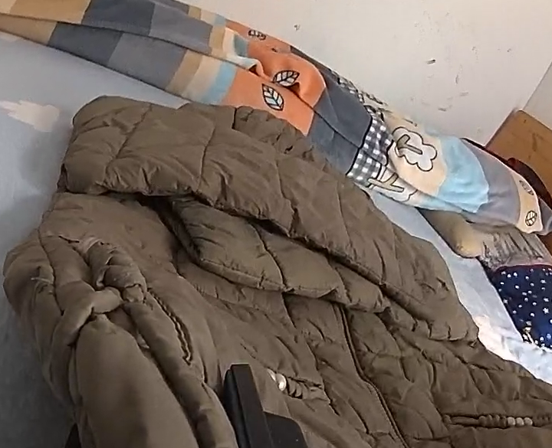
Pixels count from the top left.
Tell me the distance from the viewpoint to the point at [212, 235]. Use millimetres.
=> 334
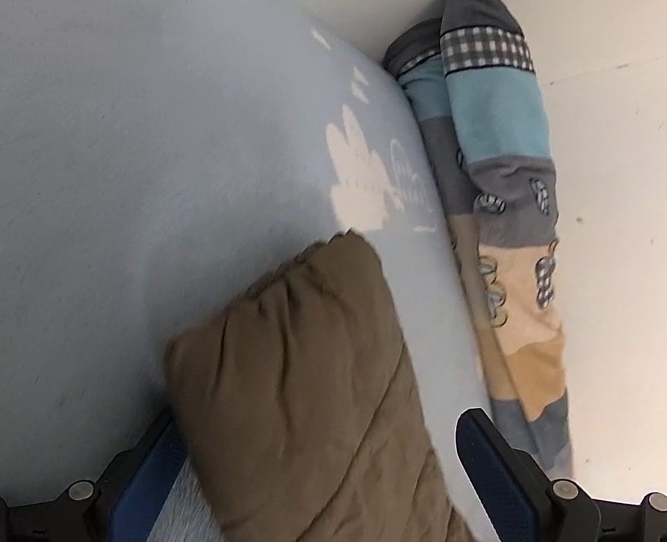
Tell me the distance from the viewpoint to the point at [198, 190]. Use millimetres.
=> 138
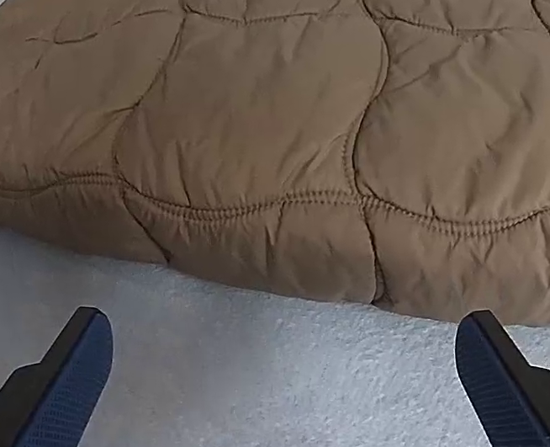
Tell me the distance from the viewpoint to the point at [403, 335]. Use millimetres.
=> 223
